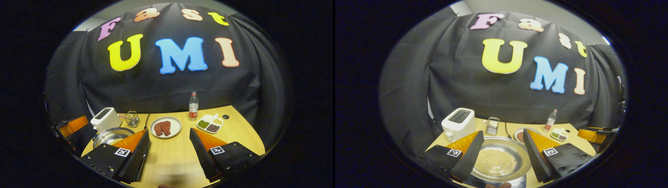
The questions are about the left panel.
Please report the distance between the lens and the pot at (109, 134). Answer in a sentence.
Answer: Along the camera's viewing axis, the pot at (109, 134) is 36.5 centimetres out.
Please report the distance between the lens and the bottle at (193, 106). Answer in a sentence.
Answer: Along the camera's viewing axis, the bottle at (193, 106) is 50.5 centimetres out.
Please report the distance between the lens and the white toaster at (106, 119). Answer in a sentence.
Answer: Along the camera's viewing axis, the white toaster at (106, 119) is 39.1 centimetres out.
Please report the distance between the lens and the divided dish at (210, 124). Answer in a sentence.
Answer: Along the camera's viewing axis, the divided dish at (210, 124) is 44.5 centimetres out.
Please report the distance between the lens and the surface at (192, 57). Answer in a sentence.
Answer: Along the camera's viewing axis, the surface at (192, 57) is 50.0 centimetres out.
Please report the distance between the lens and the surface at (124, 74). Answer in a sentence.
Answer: Along the camera's viewing axis, the surface at (124, 74) is 57.4 centimetres out.
